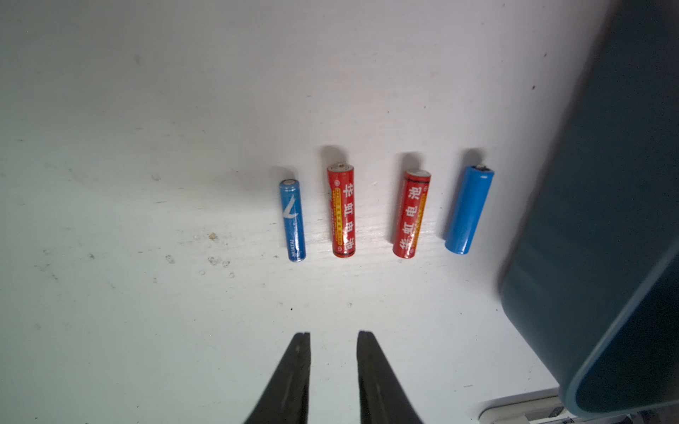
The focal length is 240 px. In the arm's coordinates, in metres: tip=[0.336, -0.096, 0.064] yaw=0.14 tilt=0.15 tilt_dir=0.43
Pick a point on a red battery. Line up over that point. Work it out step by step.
Red battery: pixel (416, 177)
Going straight down, the gripper lands at: (323, 258)
Offset right in the picture ~ 0.046 m
Offset up in the picture ~ 0.050 m
Picture right, in the arm's axes = (cos(yaw), sin(yaw)) = (cos(0.14), sin(0.14)) = (0.990, 0.140)
Picture up, in the arm's axes = (-sin(yaw), cos(yaw)) = (-0.140, 0.990)
Move = offset right * picture right + offset up * picture up = 0.046 * (0.990, 0.140) + 0.050 * (-0.140, 0.990) = (0.039, 0.056) m
New position = tip + move = (0.336, -0.096) + (0.039, 0.056) = (0.375, -0.040) m
Length of the move = sqrt(0.039**2 + 0.056**2) = 0.068 m
Lined up already (within 0.02 m)? 0.068 >= 0.02, so no
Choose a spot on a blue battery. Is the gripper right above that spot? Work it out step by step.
Blue battery: pixel (477, 180)
Going straight down, the gripper lands at: (323, 258)
Offset right in the picture ~ 0.080 m
Offset up in the picture ~ 0.046 m
Picture right, in the arm's axes = (cos(yaw), sin(yaw)) = (cos(0.14), sin(0.14)) = (0.990, 0.140)
Picture up, in the arm's axes = (-sin(yaw), cos(yaw)) = (-0.140, 0.990)
Move = offset right * picture right + offset up * picture up = 0.080 * (0.990, 0.140) + 0.046 * (-0.140, 0.990) = (0.073, 0.057) m
New position = tip + move = (0.336, -0.096) + (0.073, 0.057) = (0.409, -0.039) m
Length of the move = sqrt(0.073**2 + 0.057**2) = 0.093 m
Lined up (within 0.02 m)? 0.093 >= 0.02, so no
